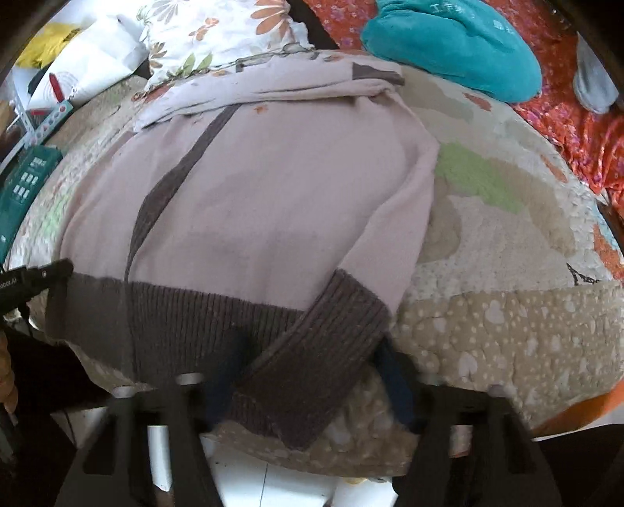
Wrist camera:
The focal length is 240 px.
excess range of the pale pink knitted cardigan located at <272, 186> relative to the quilt located at <507, 312>	2.0 inches.
the surface at <232, 212>-the surface at <328, 450> closer to camera	The surface at <328, 450>.
depth reading for the surface at <309, 353>	3.9 inches.
